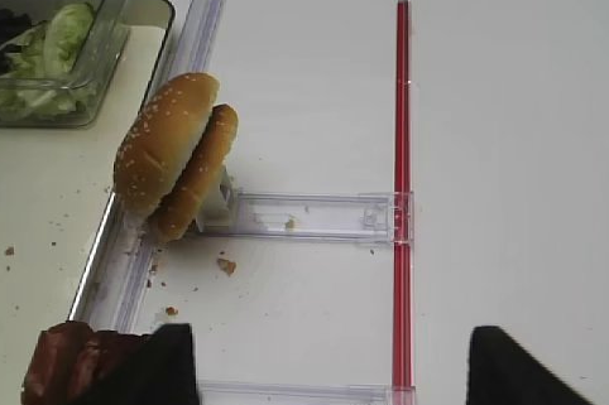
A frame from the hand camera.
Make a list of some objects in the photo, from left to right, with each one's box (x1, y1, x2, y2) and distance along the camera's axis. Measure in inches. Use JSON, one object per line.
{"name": "brown sausage", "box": [66, 334, 102, 400], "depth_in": 11.0}
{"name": "sesame burger bun", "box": [114, 73, 220, 218], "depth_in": 12.3}
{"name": "sandwich", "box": [114, 73, 239, 242], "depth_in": 12.4}
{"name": "sesame burger bun", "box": [149, 105, 239, 242], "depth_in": 13.3}
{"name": "clear plastic shelf divider", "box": [191, 191, 413, 245], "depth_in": 15.6}

